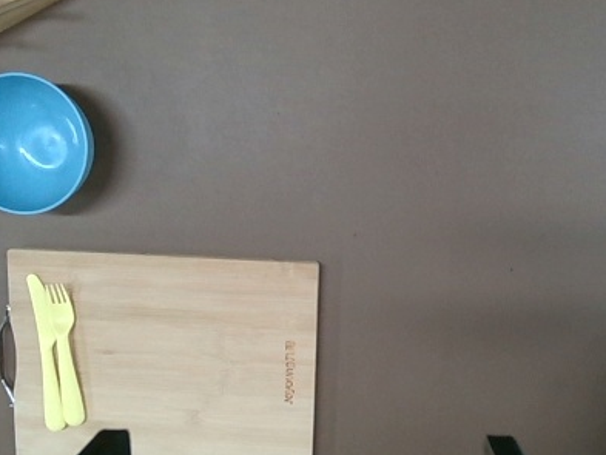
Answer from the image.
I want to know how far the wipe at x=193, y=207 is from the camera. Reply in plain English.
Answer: No wipe in view, so I can't say.
